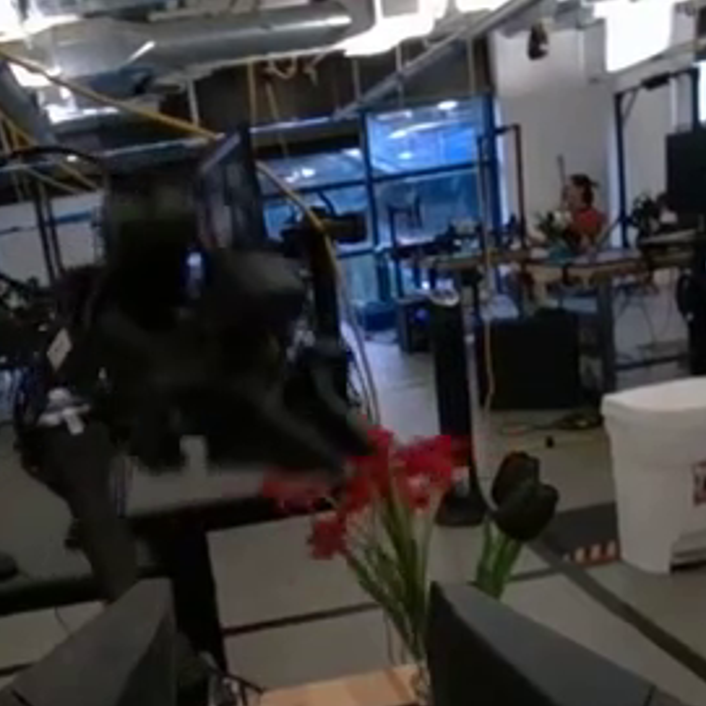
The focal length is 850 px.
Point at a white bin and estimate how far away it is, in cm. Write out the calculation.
Pixel: (676, 423)
Opposite edges: (672, 380), (695, 561)
Apparent size = √((695 - 672)² + (561 - 380)²) = 182 px
Real size ≈ 64.9 cm
Distance from the camera = focal length · real size / apparent size = 850 · 64.9 / 182 = 303.1 cm
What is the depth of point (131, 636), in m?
0.086
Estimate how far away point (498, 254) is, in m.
5.638
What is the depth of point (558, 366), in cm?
513.1
